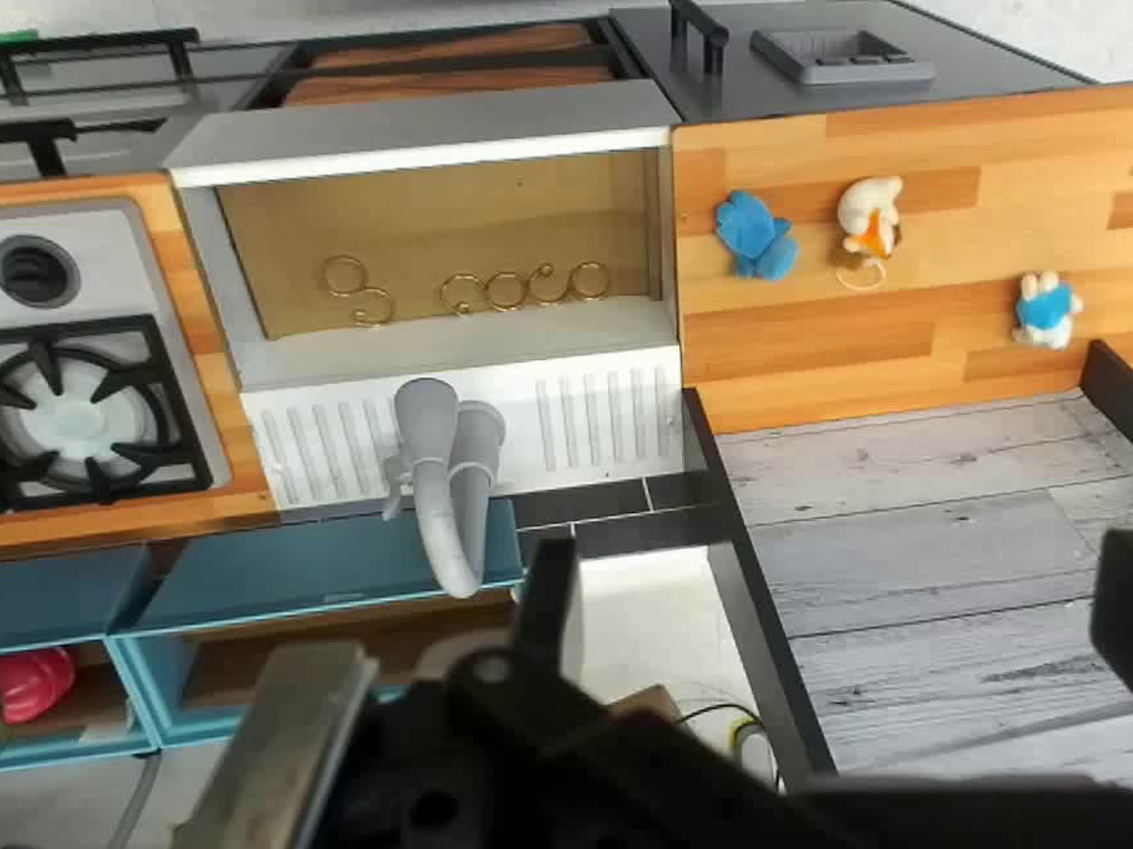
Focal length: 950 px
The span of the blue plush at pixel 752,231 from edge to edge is 46 mm.
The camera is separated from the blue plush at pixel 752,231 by 667 mm.
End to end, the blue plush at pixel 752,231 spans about 68 mm.
